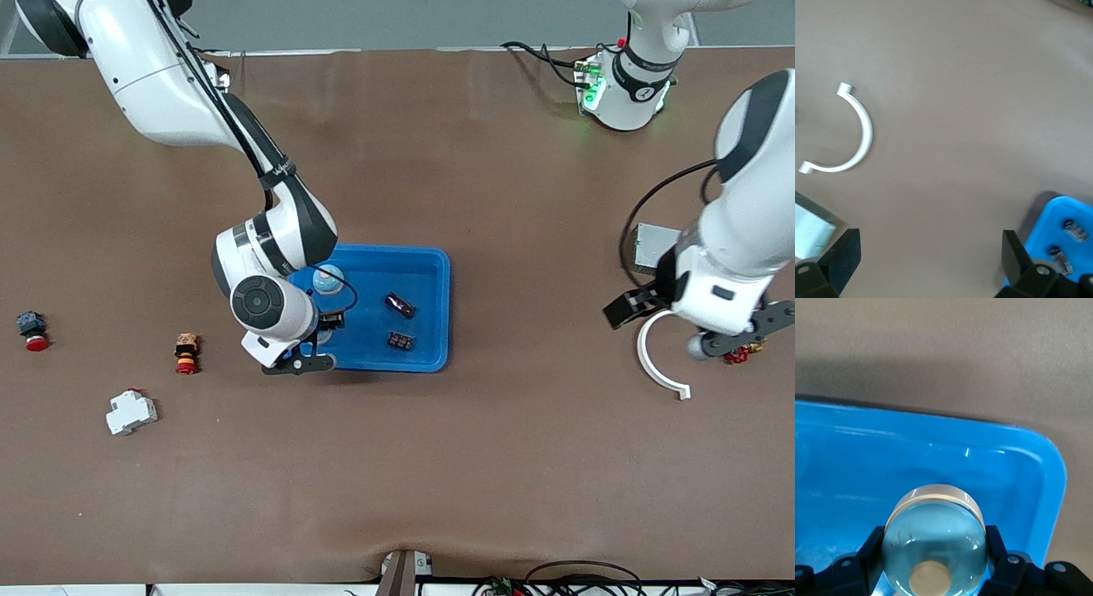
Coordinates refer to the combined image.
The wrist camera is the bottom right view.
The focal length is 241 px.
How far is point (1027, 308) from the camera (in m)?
0.146
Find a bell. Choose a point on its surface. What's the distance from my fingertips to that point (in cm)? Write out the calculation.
Where the fingertips would meet: pixel (935, 535), depth ≈ 16.4 cm
Bell: pixel (934, 537), depth ≈ 11.5 cm
Ahead = object depth − fingertip depth = 11.5 − 16.4 = -4.9 cm
Right of the fingertips ≈ 0.3 cm
Down from the fingertips ≈ -1.7 cm
Distance = √(ahead² + right² + down²) = √((-4.9)² + 0.3² + (-1.7)²) = 5.2 cm
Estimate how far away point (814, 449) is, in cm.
18.1
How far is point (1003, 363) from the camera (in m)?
0.156
